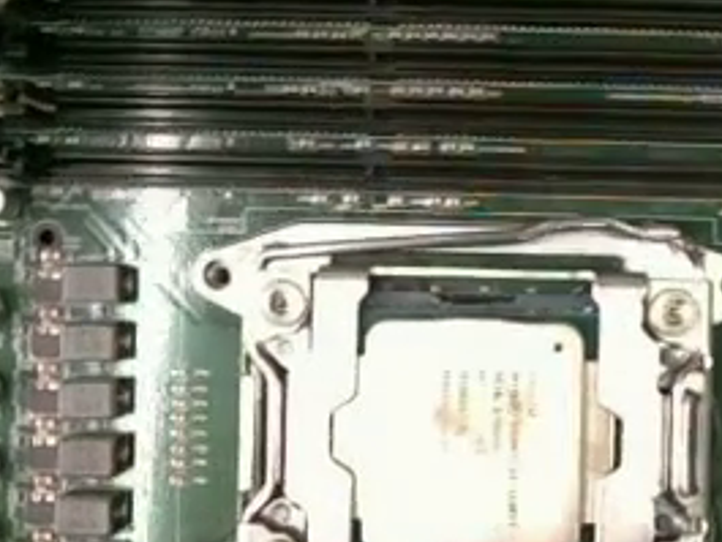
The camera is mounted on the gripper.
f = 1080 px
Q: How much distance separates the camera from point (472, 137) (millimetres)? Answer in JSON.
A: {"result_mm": 196}
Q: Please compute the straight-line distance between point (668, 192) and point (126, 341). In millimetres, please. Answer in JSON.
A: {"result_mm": 102}
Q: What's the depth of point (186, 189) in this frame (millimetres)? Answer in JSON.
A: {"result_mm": 200}
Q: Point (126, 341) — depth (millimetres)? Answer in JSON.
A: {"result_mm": 199}
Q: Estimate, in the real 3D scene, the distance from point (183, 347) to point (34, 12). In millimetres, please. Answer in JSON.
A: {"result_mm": 66}
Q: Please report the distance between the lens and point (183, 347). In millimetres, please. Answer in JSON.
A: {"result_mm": 199}
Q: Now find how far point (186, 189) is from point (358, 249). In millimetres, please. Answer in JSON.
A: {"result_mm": 34}
